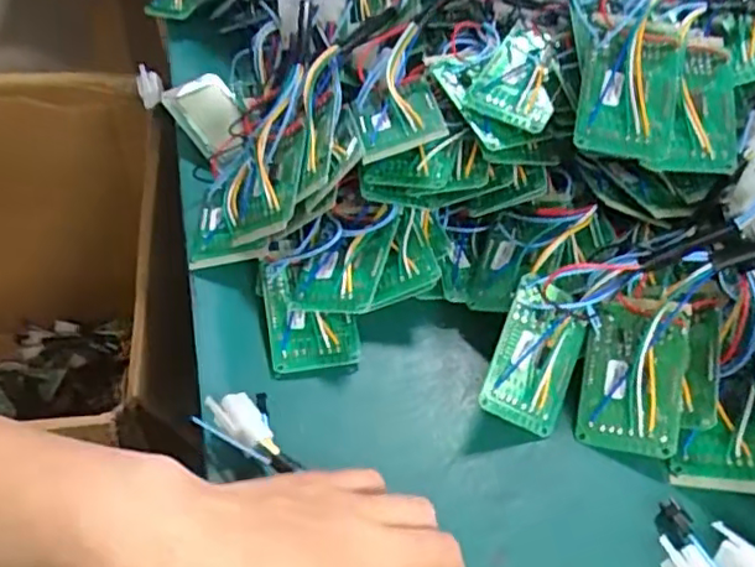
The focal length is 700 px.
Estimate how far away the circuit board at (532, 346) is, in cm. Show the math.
Edge pixels: (534, 275), (486, 412)
Physical size ~ 7.6 cm
Size in the image = sqrt((534 - 486)**2 + (412 - 275)**2) = 145 px
Depth = focal length * physical size / size in the image = 700 * 7.6 / 145 = 36.7 cm
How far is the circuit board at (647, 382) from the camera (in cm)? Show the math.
Edge pixels: (645, 300), (623, 452)
Physical size ~ 8.1 cm
Size in the image = sqrt((645 - 623)**2 + (452 - 300)**2) = 154 px
Depth = focal length * physical size / size in the image = 700 * 8.1 / 154 = 36.8 cm
